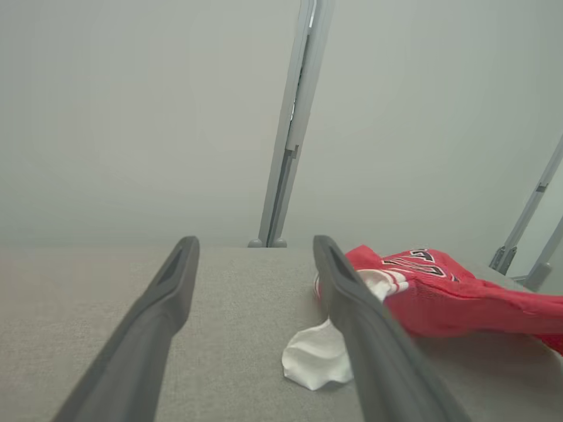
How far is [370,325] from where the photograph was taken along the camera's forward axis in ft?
0.23

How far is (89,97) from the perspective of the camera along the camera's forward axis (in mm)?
510

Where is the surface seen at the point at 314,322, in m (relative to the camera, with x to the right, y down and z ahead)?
(0.035, 0.120, 0.305)

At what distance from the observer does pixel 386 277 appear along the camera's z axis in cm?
24.6

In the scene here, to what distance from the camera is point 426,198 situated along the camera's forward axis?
35.73 inches

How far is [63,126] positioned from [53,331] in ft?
1.45

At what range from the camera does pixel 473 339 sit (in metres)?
0.34

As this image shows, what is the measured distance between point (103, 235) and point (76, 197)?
9.9 centimetres

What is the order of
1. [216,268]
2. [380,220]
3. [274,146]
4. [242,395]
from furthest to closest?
1. [380,220]
2. [274,146]
3. [216,268]
4. [242,395]

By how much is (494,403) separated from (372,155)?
62.7 cm

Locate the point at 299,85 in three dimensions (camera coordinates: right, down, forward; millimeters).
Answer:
(42, -285, 665)

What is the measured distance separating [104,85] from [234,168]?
30.0 centimetres

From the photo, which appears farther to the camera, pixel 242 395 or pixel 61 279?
pixel 61 279

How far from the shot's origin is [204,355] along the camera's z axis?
237 millimetres

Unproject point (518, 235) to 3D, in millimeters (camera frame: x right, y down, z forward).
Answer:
(878, 93, 1090)

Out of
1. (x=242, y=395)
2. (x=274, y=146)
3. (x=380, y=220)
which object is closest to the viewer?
(x=242, y=395)

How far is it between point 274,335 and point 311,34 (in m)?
0.62

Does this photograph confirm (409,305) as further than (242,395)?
Yes

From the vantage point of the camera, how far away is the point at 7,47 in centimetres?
43.4

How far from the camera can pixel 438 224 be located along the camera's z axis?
96.7 centimetres

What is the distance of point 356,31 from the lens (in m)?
0.66

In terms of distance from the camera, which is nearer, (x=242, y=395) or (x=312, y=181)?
(x=242, y=395)

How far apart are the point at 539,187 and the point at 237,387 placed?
1274mm
